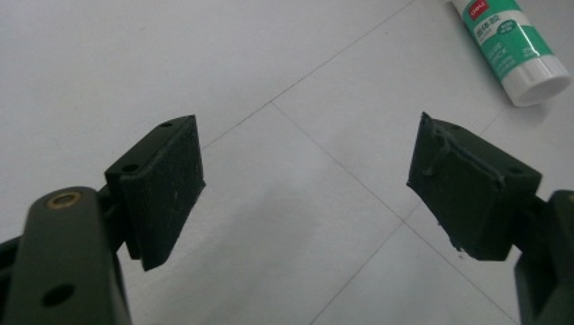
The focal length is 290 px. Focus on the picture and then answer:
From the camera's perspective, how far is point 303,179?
143 mm

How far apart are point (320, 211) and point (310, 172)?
0.067 feet

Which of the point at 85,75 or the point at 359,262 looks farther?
the point at 85,75

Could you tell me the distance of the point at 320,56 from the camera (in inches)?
7.12

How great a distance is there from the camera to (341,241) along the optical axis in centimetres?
13.0

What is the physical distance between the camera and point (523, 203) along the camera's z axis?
7.0 centimetres

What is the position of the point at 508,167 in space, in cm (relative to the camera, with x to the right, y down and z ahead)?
(5.4, 0.1, 7.1)

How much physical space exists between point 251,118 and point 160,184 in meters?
0.09

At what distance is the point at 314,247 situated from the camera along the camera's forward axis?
0.422ft

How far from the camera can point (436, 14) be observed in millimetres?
201

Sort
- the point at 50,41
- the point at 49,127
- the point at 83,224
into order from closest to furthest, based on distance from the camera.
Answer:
the point at 83,224
the point at 49,127
the point at 50,41

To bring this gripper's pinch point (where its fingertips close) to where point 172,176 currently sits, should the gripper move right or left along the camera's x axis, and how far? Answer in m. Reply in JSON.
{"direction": "left", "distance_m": 0.037}

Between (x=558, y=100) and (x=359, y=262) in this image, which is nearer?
(x=359, y=262)

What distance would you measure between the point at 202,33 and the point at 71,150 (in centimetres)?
10.3

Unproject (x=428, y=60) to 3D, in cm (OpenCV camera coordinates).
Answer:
(8.8, -6.4, 18.1)

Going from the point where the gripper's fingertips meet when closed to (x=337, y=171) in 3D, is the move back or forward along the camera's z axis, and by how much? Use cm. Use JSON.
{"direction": "forward", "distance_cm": 3.8}

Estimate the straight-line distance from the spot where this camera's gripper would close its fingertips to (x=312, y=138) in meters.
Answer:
0.05

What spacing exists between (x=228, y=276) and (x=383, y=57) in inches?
6.02

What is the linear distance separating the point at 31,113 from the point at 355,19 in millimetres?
200

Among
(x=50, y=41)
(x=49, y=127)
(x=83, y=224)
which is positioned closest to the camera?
(x=83, y=224)

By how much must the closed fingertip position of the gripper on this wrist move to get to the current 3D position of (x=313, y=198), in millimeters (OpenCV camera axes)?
(8, 21, 31)

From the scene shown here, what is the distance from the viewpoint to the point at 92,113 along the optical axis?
157 millimetres

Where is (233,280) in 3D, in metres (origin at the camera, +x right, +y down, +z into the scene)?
(-0.022, 0.049, 0.121)

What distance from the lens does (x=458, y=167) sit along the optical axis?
0.08m

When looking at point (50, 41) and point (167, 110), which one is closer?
point (167, 110)

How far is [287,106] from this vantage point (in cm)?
16.3
